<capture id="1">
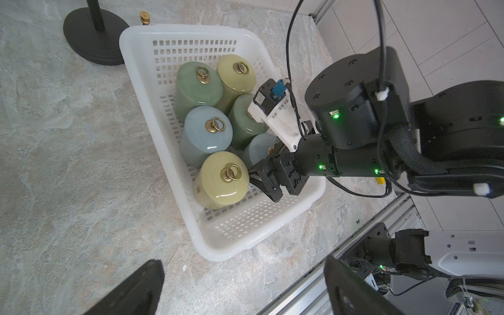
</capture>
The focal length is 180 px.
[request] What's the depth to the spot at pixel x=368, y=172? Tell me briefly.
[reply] Estimated at 7.4 inches.
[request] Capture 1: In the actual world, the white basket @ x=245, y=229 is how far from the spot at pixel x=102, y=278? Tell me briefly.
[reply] roughly 8.4 inches
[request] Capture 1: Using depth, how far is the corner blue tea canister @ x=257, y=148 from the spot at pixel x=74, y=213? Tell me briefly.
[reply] About 11.5 inches, straight-line.
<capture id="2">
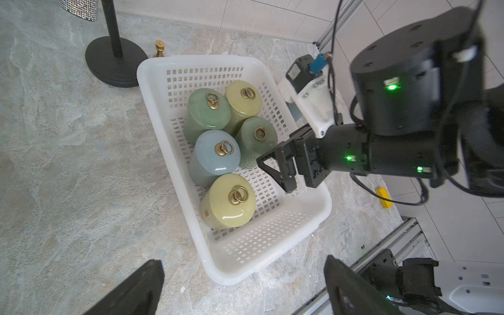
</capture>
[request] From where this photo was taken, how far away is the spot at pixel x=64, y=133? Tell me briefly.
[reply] Approximately 11.5 inches.
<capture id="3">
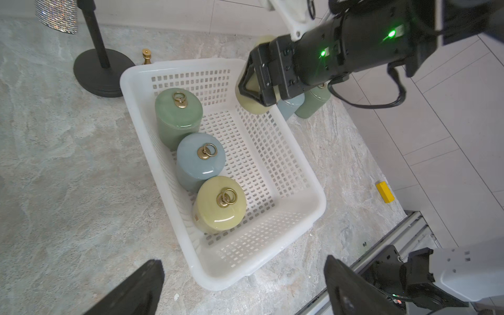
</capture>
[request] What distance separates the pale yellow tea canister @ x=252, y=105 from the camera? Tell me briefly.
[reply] Depth: 11.7 inches.
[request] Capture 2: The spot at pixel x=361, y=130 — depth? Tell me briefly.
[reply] Maybe 7.5 inches.
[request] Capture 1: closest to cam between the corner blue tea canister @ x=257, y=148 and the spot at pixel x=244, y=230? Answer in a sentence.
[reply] The spot at pixel x=244, y=230 is closer.
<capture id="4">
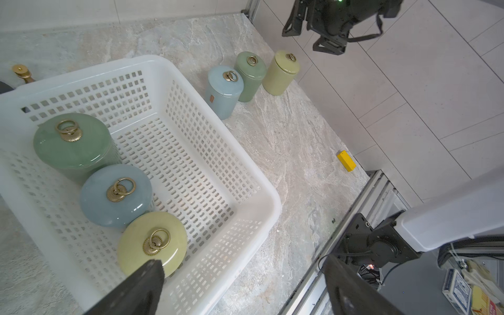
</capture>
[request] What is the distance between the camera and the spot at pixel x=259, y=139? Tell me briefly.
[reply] Maybe 18.1 inches.
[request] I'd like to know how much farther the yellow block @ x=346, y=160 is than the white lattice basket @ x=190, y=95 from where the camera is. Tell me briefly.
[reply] Looks like 8.4 inches.
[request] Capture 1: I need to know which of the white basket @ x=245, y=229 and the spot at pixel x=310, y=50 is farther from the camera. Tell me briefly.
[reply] The spot at pixel x=310, y=50, by depth.
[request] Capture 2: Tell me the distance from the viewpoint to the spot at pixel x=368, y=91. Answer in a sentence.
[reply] It's roughly 5.8 inches from the lens.
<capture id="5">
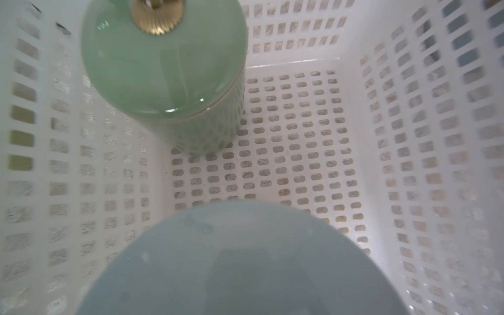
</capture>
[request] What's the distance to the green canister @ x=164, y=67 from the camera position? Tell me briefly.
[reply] Roughly 2.8 inches.
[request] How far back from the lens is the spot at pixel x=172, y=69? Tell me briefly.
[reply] Depth: 2.8 inches.
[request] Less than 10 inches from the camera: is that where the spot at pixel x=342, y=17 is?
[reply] Yes.
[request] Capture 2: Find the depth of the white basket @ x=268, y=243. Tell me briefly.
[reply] 11.2 inches.
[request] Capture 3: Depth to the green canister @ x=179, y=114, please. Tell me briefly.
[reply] About 11.9 inches from the camera.
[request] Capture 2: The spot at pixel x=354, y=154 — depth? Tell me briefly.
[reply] 7.7 inches from the camera.
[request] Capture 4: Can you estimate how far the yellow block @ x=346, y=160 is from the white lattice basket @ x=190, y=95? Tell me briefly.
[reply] About 18.6 inches.
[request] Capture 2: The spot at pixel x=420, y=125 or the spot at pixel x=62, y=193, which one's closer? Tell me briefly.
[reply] Closer: the spot at pixel x=420, y=125
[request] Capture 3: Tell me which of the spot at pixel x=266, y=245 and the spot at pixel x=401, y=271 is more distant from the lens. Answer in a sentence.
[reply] The spot at pixel x=401, y=271 is farther.
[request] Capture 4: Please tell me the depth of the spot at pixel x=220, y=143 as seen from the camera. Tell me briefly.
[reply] 13.0 inches.
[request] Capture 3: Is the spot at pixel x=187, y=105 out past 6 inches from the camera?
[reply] Yes.
